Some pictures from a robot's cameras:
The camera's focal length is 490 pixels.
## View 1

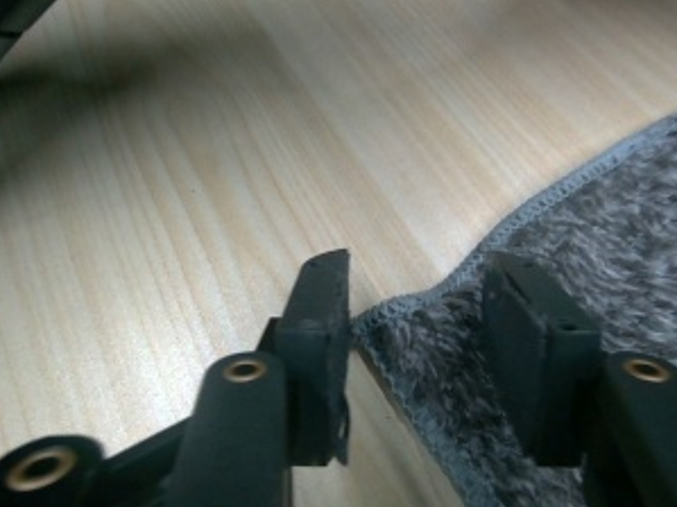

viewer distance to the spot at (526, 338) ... 74 mm
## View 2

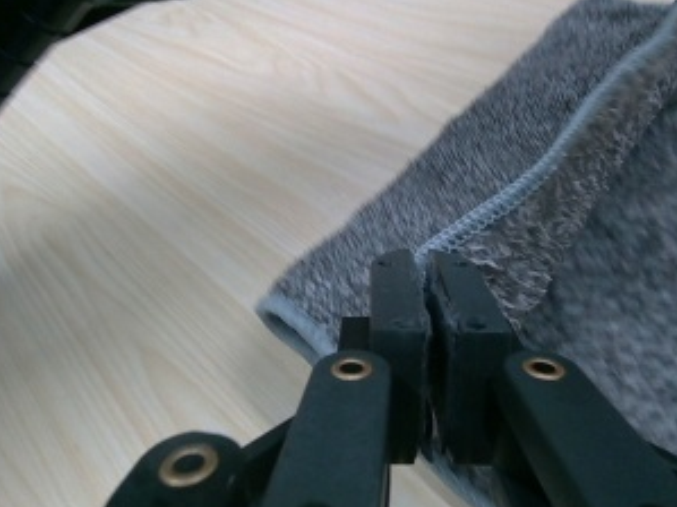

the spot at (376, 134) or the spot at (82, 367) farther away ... the spot at (376, 134)
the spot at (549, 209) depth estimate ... 173 mm
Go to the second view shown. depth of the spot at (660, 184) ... 203 mm
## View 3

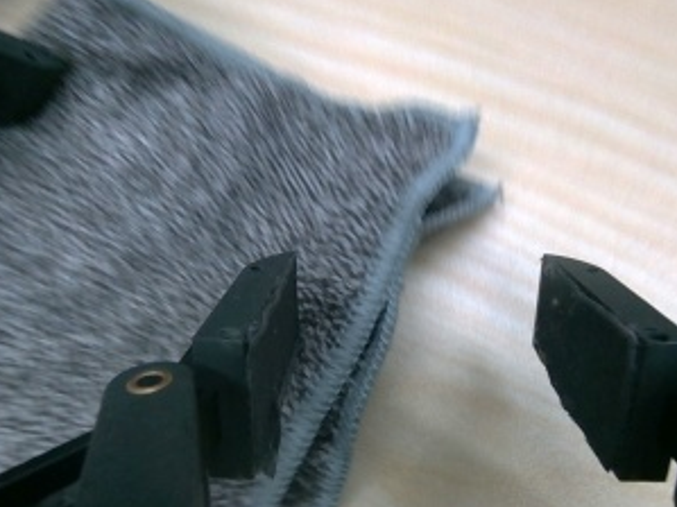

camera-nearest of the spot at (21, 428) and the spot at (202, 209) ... the spot at (21, 428)
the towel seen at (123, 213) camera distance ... 120 mm
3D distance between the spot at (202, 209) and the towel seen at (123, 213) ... 18 mm
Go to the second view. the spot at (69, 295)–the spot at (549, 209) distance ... 206 mm
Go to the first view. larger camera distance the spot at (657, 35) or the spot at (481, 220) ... the spot at (657, 35)
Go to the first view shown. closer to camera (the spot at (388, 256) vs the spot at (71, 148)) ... the spot at (388, 256)
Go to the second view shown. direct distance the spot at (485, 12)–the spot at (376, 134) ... 151 mm
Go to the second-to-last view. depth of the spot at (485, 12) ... 338 mm
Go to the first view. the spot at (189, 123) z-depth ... 147 mm
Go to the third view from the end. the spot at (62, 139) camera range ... 147 mm
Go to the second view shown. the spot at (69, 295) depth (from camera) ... 228 mm
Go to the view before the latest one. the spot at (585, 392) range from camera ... 64 mm
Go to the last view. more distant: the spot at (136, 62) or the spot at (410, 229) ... the spot at (136, 62)
